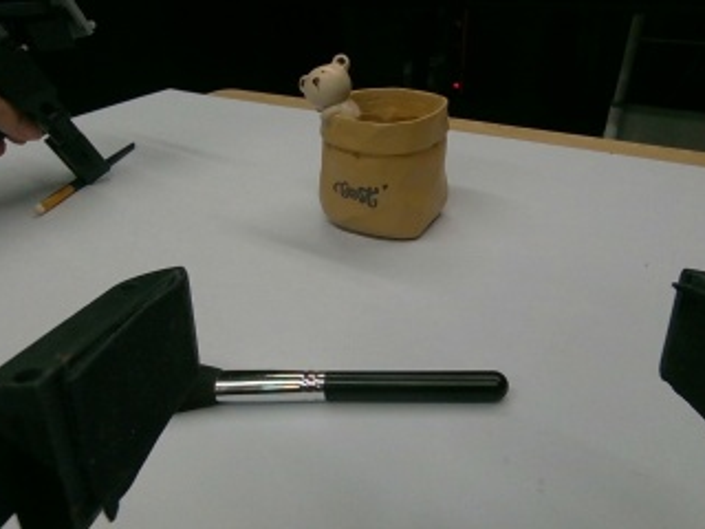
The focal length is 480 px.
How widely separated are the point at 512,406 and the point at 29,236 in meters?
0.346

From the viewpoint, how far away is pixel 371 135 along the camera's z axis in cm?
26.5

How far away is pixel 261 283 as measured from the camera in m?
0.279

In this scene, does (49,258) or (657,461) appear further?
(49,258)

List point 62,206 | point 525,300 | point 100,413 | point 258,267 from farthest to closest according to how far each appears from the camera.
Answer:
point 62,206 → point 258,267 → point 525,300 → point 100,413

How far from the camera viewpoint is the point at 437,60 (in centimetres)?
197.8

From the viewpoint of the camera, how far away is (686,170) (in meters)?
0.354

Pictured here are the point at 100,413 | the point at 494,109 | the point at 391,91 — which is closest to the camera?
the point at 100,413

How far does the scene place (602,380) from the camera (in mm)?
193

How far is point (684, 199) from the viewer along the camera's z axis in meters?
0.316

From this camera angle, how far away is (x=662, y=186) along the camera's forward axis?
0.336 m

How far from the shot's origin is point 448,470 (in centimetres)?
16.8

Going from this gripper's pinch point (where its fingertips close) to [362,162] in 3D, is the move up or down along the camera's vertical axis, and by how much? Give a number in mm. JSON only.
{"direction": "up", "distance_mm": 65}

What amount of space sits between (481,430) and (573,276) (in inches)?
4.66

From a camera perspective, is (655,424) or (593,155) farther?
(593,155)

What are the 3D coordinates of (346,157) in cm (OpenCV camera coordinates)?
(-0.3, -6.3, 28.1)

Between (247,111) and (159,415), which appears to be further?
(247,111)

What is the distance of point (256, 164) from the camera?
0.436 metres

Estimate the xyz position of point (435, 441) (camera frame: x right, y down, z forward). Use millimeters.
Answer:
(31, 67, 179)

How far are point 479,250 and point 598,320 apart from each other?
0.274 ft

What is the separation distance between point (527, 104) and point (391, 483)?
6.016ft

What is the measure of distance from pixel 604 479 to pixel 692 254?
6.67 inches

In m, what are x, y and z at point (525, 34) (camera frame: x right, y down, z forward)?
(0.617, -0.820, 1.657)

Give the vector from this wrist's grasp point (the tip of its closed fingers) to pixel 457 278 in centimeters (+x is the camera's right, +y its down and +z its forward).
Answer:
(4.2, 0.2, 15.3)

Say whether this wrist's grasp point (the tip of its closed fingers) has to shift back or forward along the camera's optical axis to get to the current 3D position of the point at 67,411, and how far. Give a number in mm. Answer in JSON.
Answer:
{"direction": "back", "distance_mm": 52}

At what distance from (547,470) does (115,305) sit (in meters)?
0.152

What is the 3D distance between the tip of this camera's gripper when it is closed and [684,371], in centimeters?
5.4
